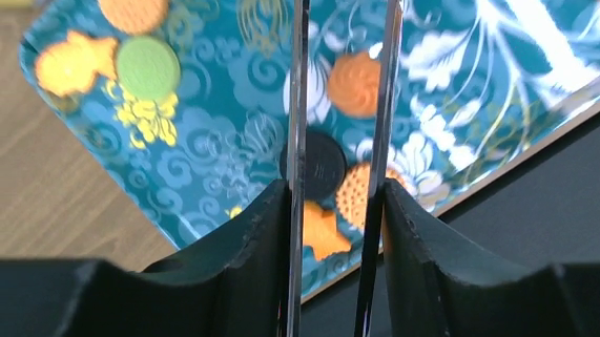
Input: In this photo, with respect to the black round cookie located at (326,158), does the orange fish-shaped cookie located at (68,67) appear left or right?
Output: left
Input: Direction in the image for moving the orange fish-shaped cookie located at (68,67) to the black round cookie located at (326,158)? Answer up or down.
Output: down
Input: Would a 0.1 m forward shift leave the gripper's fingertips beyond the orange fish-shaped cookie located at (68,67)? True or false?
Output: false
